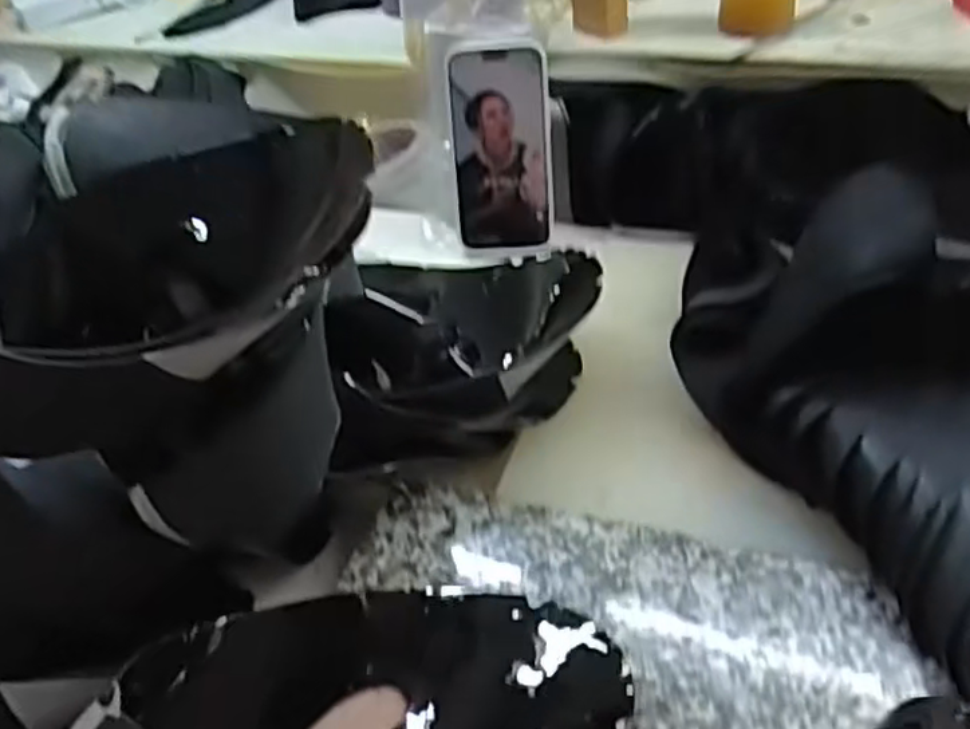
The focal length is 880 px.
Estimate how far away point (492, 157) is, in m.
0.708
